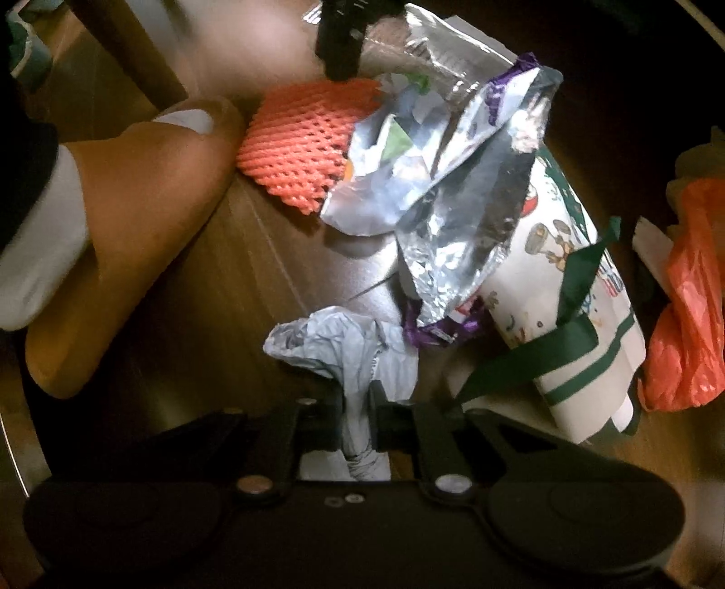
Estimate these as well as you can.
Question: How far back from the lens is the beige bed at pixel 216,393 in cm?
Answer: I can't answer that: there isn't a beige bed in the photo.

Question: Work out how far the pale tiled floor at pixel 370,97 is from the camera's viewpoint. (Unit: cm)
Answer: I can't tell, because I don't see any pale tiled floor.

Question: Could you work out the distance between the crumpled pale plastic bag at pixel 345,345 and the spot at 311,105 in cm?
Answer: about 17.0 centimetres

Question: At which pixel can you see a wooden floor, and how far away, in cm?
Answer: 218,281, 23.2 centimetres

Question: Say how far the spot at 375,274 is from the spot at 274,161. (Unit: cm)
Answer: about 10.3 centimetres

